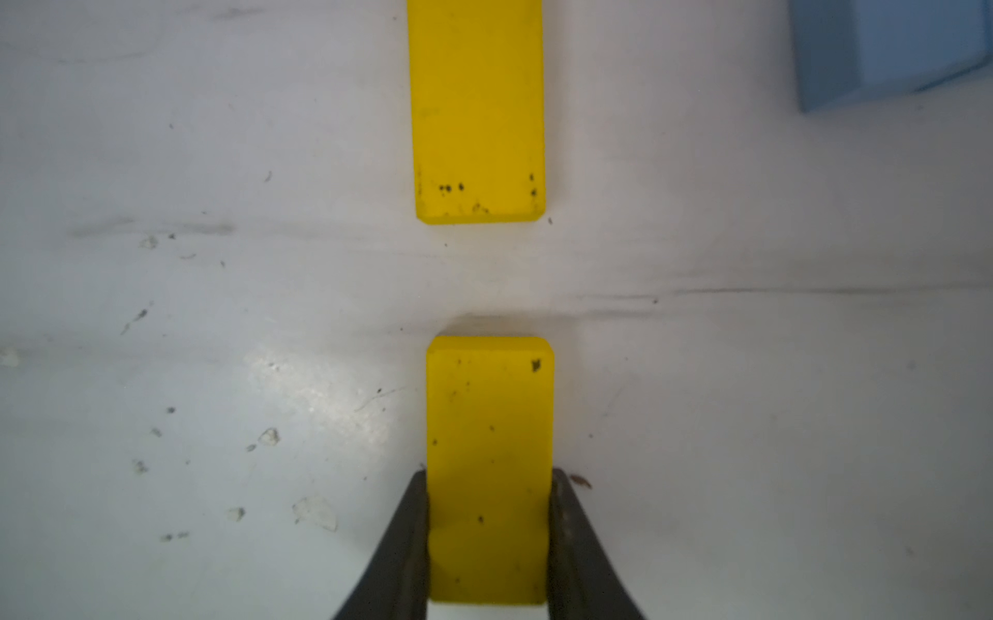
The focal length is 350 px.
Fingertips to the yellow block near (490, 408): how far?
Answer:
The yellow block near (490, 408) lies roughly 3.2 centimeters from the fingertips.
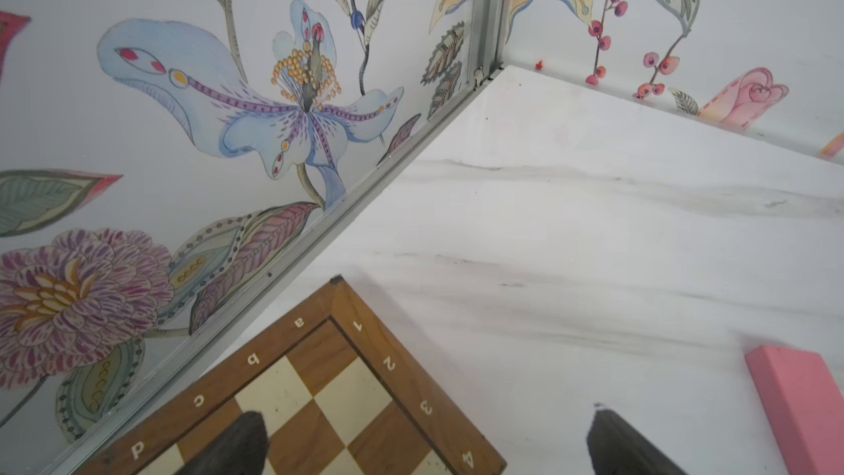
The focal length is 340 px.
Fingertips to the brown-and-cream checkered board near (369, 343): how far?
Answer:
The brown-and-cream checkered board near (369, 343) lies roughly 7.7 centimeters from the fingertips.
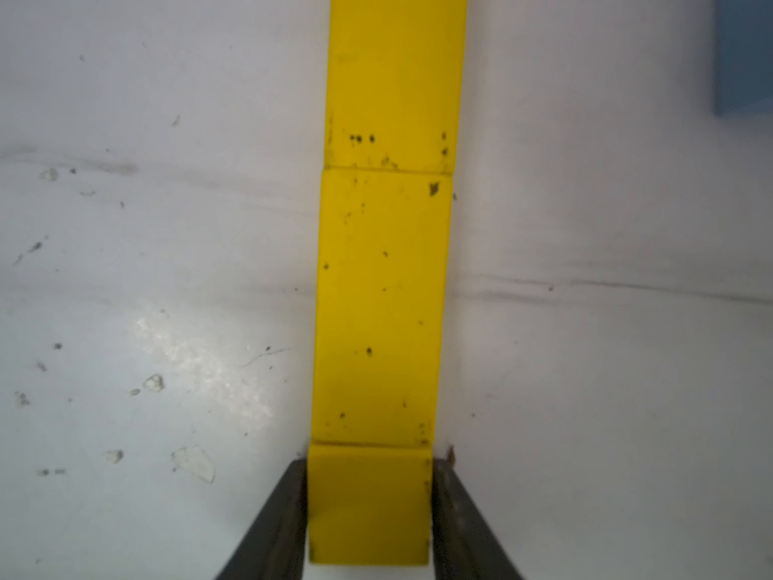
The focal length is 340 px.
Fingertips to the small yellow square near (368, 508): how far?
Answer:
The small yellow square near (368, 508) lies roughly 1.3 centimeters from the fingertips.
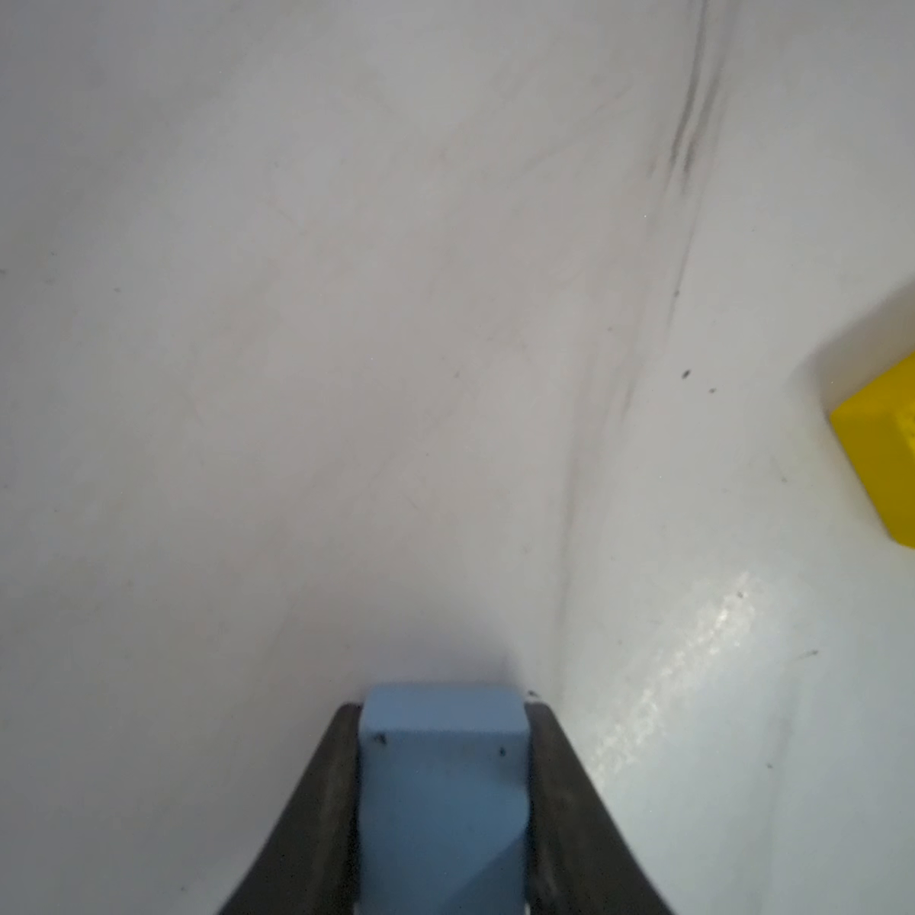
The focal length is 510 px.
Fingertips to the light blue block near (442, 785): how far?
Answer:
The light blue block near (442, 785) lies roughly 1.3 centimeters from the fingertips.
